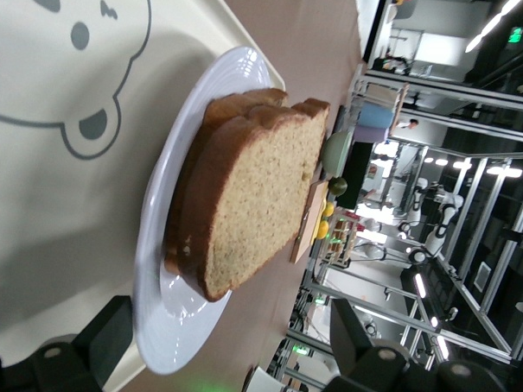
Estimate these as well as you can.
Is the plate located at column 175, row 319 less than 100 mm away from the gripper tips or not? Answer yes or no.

Yes.

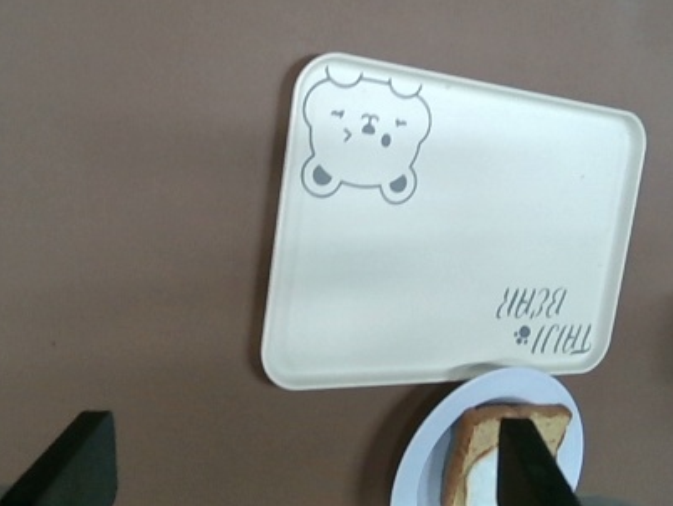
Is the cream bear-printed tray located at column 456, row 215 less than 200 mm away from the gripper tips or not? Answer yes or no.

No.

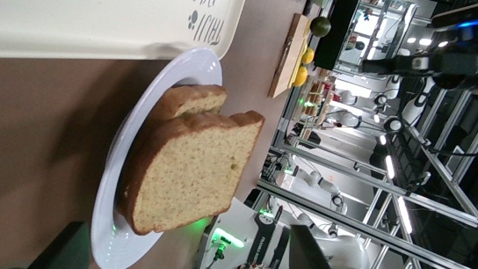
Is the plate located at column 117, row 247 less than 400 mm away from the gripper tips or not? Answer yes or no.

Yes.

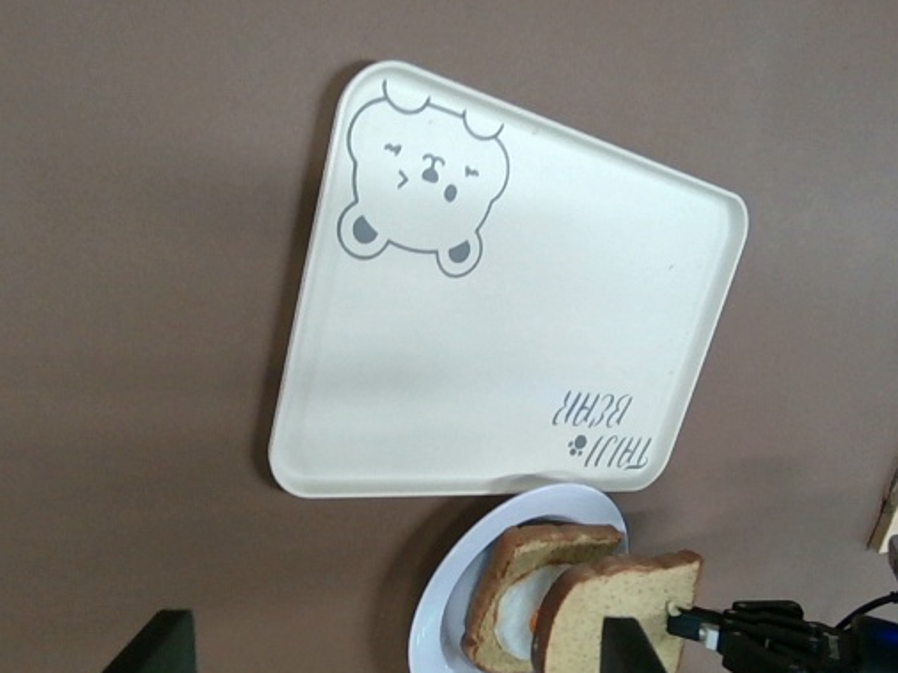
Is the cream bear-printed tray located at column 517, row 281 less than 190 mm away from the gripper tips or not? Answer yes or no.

No.

